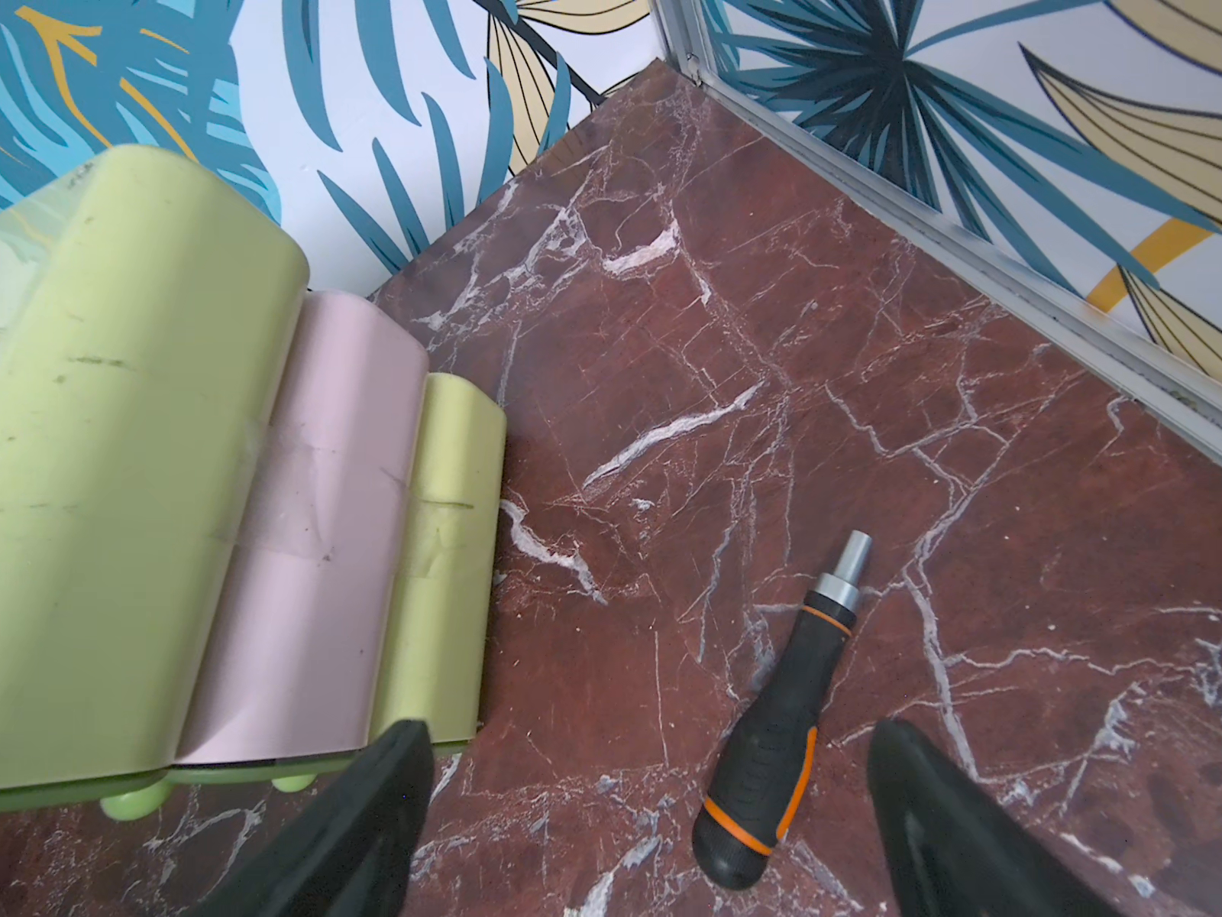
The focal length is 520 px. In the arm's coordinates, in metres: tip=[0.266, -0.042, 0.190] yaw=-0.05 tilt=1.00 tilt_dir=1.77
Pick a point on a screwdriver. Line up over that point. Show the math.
Screwdriver: at (763, 769)
Spot straight below the gripper: (775, 748)
Offset right in the image ≈ -0.006 m
Offset up in the image ≈ -0.007 m
Image right, in the arm's axes = (cos(yaw), sin(yaw)) = (cos(-0.05), sin(-0.05)) = (0.999, -0.050)
Image up, in the arm's axes = (-sin(yaw), cos(yaw)) = (0.050, 0.999)
Move = offset right · image right + offset up · image up = -0.006 · (0.999, -0.050) + (-0.007) · (0.050, 0.999) = (-0.006, -0.007) m
Goal = tip + move = (0.266, -0.042) + (-0.006, -0.007) = (0.260, -0.049) m
Distance to move = √((-0.006)² + (-0.007)²) = 0.009 m
Already lined up (within 0.02 m)? 0.009 < 0.02, so yes
